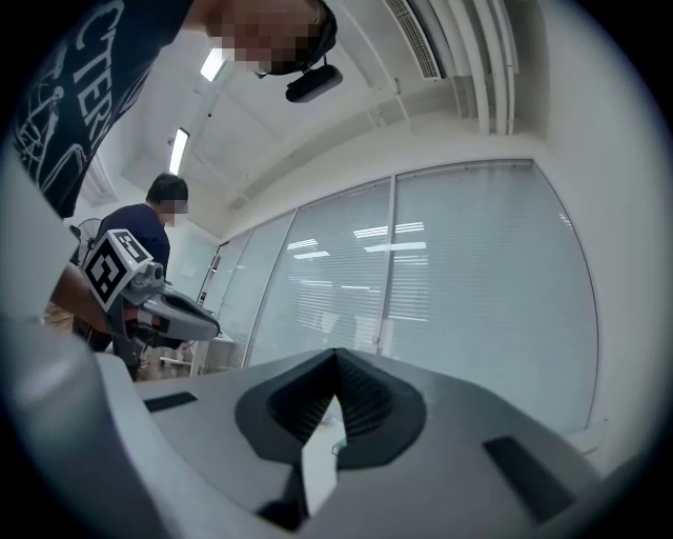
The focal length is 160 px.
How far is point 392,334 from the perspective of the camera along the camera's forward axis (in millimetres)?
688

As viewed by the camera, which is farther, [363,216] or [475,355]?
[363,216]

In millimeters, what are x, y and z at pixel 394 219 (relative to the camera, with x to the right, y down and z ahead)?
(366, -316, 961)

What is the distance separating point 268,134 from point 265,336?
271.3 centimetres

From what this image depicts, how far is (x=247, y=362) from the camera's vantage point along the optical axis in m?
1.105

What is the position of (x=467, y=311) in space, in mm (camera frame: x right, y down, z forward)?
(554, 180, 557)

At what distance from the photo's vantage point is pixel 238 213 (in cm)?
342.1

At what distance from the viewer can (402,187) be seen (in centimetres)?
104.9

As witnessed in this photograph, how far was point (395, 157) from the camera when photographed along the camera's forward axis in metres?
1.242

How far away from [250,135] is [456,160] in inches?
108.05

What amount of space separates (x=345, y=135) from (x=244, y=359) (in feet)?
9.424

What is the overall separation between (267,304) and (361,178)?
1.403 metres

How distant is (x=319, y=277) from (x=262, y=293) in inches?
25.54

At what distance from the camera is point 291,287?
118.5cm

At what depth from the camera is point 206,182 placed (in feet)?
9.165

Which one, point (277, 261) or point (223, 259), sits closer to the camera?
point (277, 261)

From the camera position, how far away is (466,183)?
78.4 centimetres

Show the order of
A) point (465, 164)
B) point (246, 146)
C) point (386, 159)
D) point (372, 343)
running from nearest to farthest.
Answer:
point (372, 343), point (465, 164), point (386, 159), point (246, 146)

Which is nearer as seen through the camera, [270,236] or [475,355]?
[475,355]

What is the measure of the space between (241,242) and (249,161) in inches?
59.88

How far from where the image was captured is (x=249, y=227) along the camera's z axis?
2355 millimetres

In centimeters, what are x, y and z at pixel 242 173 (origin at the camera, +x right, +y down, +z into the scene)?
(-188.1, -189.2, 258.9)

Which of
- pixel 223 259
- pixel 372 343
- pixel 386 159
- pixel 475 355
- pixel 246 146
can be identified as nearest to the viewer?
pixel 475 355
